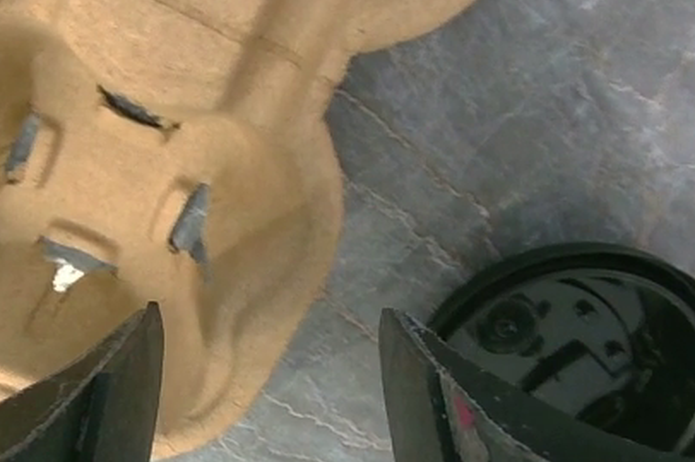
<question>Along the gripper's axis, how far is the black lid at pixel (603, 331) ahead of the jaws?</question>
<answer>It's 2.1 centimeters.</answer>
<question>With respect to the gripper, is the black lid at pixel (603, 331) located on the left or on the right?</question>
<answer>Pretty sure it's right.</answer>
